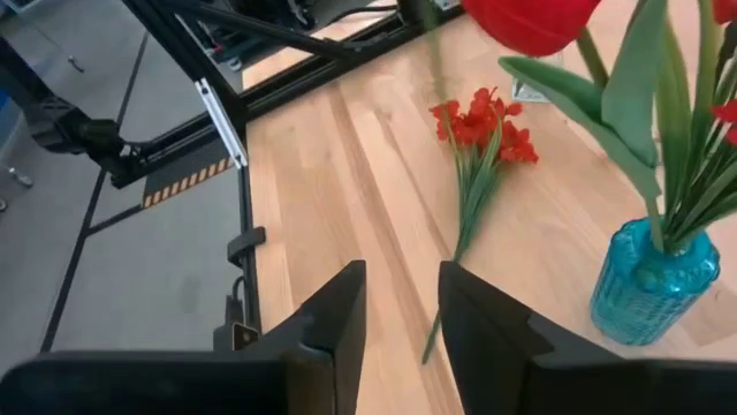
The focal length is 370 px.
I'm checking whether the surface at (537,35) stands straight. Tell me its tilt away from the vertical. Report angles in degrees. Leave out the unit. 4
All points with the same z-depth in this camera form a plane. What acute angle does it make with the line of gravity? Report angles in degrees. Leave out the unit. 50
